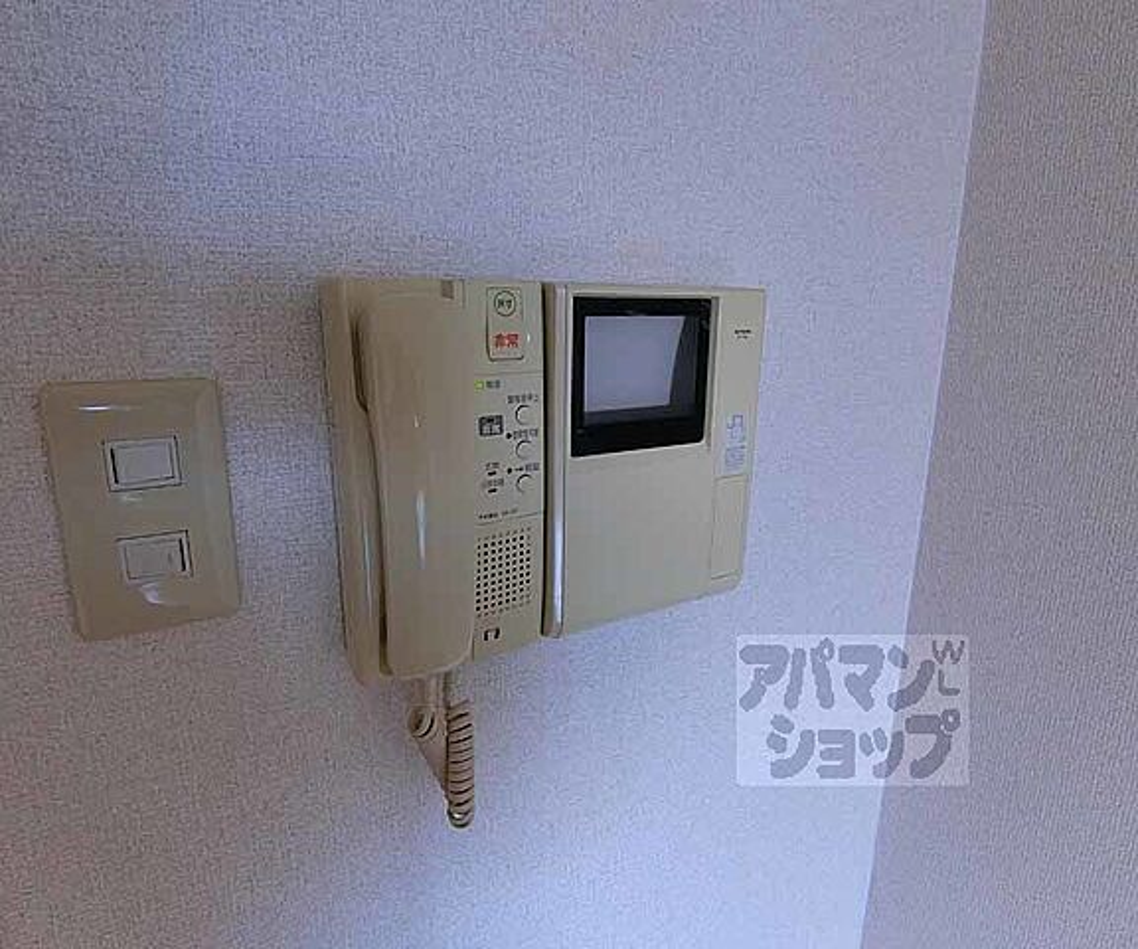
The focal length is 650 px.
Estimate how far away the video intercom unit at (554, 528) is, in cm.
39.4
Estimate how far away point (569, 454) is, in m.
0.35
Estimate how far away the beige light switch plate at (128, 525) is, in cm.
30.4
